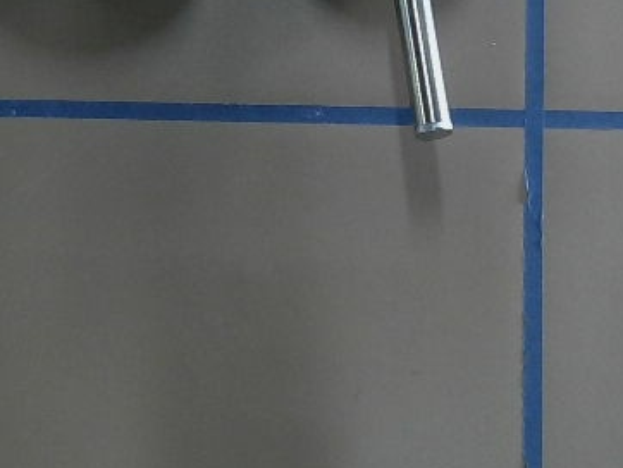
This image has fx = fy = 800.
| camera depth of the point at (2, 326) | 44.7 cm |
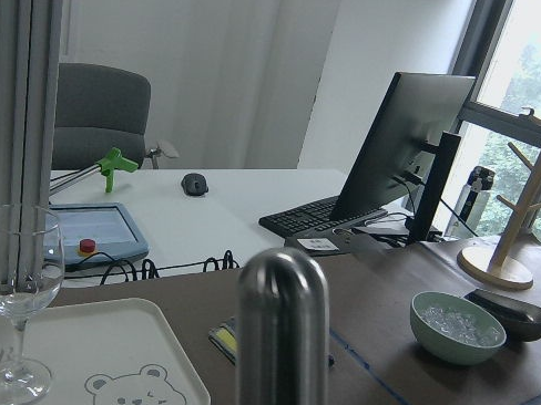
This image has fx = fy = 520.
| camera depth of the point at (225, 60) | 278.3 cm |
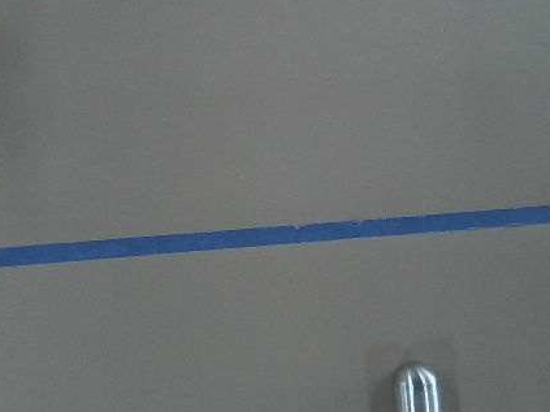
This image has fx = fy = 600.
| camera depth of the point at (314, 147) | 32.3 cm |
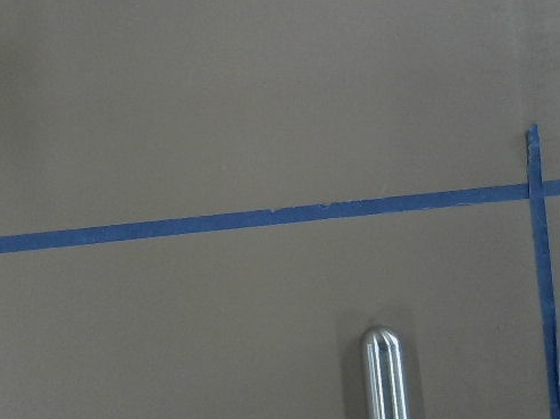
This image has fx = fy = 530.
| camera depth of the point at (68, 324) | 31.1 cm |
